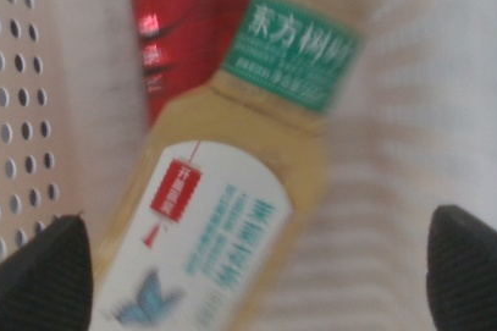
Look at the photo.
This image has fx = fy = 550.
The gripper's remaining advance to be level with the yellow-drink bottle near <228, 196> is 0.065 metres.
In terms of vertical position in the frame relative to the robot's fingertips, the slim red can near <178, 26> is further up.
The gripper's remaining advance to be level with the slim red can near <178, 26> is 0.133 metres.
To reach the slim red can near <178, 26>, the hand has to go left.
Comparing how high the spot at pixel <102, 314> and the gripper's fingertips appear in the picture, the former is lower.
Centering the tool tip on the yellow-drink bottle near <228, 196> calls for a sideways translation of 0.007 metres left.
